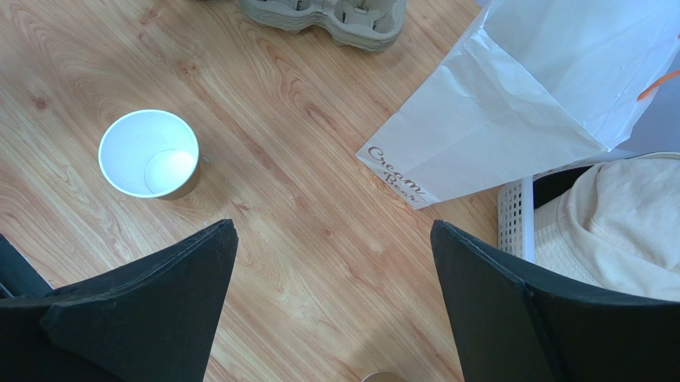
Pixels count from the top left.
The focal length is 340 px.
Operator: Give the vector from the gripper fingertips to the top cup in meters, in the camera frame with x right, y down, z forward.
Robot: [-0.207, -0.068, 0.231]
